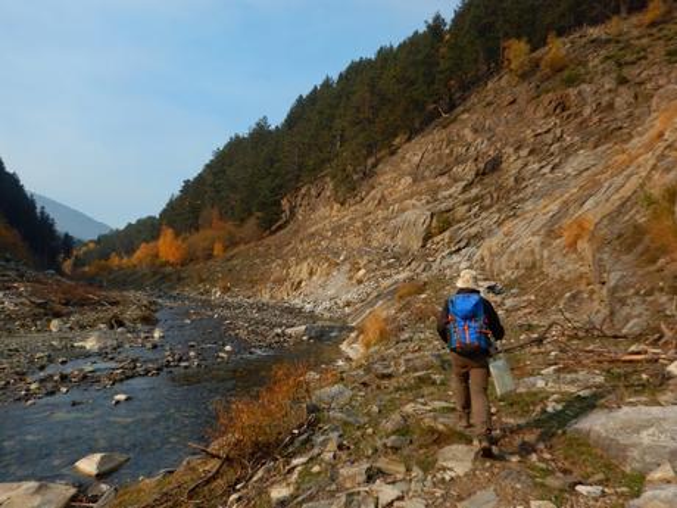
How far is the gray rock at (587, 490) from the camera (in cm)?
623.0
